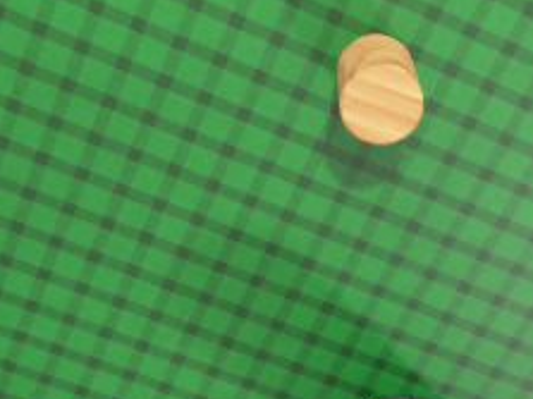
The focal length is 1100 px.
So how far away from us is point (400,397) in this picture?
Close to 0.451 m.
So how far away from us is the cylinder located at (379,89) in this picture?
Close to 0.364 m.
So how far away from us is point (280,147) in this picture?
Close to 0.414 m.
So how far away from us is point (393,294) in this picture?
Close to 0.438 m.
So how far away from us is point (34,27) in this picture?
Close to 0.399 m.
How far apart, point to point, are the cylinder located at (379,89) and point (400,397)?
Roughly 0.148 m in a straight line.
